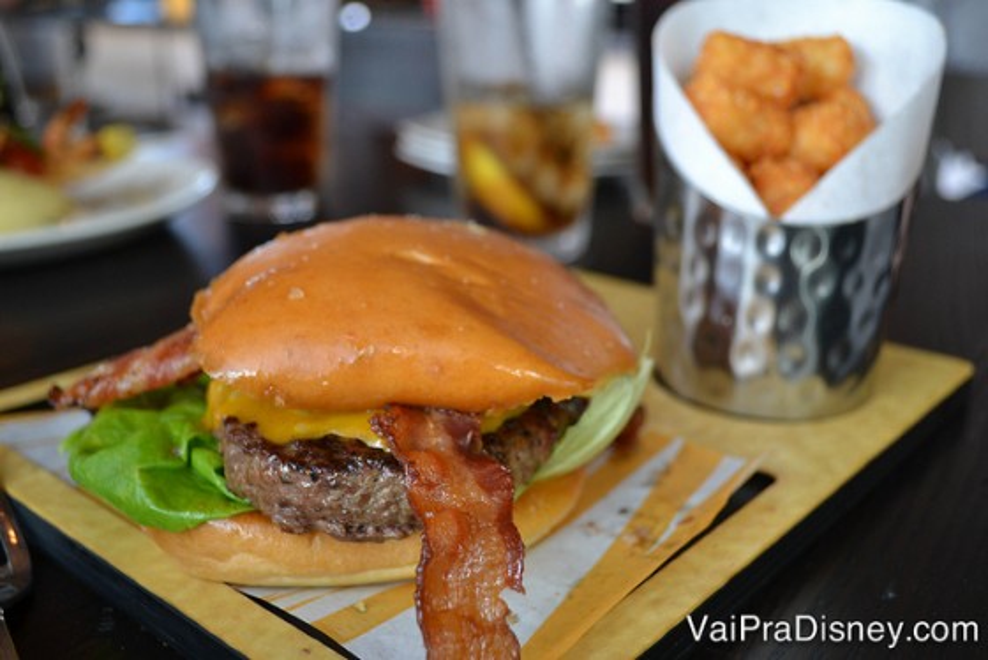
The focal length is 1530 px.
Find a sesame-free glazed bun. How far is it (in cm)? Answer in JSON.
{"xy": [404, 320], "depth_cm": 40.5}
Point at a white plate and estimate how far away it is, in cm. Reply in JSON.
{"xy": [441, 157], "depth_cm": 82.6}
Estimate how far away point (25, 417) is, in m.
0.495
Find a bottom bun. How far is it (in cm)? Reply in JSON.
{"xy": [334, 555], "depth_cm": 40.8}
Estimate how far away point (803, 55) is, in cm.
49.3
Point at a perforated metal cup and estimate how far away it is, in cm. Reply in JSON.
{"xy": [770, 306], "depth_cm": 48.9}
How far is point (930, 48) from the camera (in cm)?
48.4
